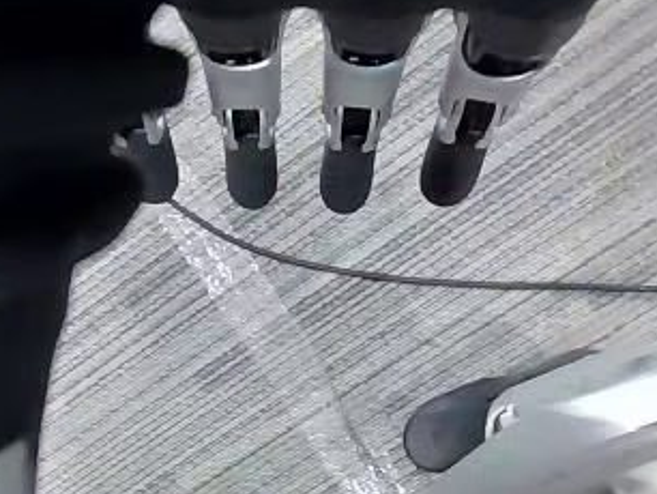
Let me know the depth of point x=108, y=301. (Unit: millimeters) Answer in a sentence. Point x=108, y=301 sits 629 millimeters from the camera.
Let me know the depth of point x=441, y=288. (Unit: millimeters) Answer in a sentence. Point x=441, y=288 sits 593 millimeters from the camera.
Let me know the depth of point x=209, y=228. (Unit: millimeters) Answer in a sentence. Point x=209, y=228 sits 625 millimeters from the camera.
